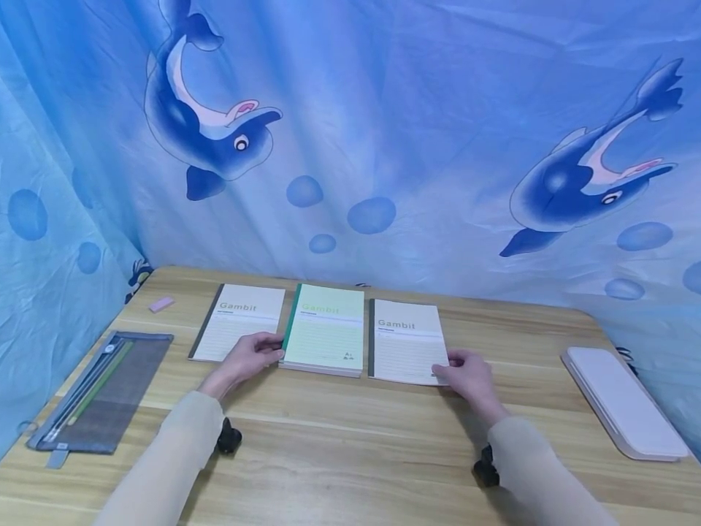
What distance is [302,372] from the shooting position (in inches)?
22.96

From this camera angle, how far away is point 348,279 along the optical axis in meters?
0.79

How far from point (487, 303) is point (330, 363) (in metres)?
0.42

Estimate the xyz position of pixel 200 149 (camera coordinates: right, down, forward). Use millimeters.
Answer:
(-256, -215, 556)

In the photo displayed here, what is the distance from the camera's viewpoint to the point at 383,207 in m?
0.63

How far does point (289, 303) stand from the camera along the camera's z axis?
0.70 meters

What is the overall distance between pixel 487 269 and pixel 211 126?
590 mm

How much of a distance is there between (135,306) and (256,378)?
316mm

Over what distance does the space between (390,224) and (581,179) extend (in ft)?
0.99

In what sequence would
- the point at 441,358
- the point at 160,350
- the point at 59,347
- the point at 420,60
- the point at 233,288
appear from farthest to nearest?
the point at 233,288 → the point at 441,358 → the point at 160,350 → the point at 59,347 → the point at 420,60

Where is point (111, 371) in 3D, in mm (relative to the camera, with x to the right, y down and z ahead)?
(-401, 204, 535)

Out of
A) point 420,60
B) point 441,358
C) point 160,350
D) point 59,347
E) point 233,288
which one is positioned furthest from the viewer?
point 233,288

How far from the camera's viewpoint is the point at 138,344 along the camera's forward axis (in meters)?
0.58

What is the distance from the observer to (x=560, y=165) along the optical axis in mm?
533

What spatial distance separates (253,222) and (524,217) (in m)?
0.50

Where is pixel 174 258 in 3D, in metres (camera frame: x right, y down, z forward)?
(-0.415, -0.011, 0.763)

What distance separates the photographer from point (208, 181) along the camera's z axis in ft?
1.98

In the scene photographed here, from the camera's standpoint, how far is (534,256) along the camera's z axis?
691 millimetres

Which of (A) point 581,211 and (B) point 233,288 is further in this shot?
(B) point 233,288

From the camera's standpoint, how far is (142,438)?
1.537ft

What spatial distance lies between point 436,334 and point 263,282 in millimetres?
392

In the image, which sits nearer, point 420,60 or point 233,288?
point 420,60

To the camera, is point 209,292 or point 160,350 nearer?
point 160,350
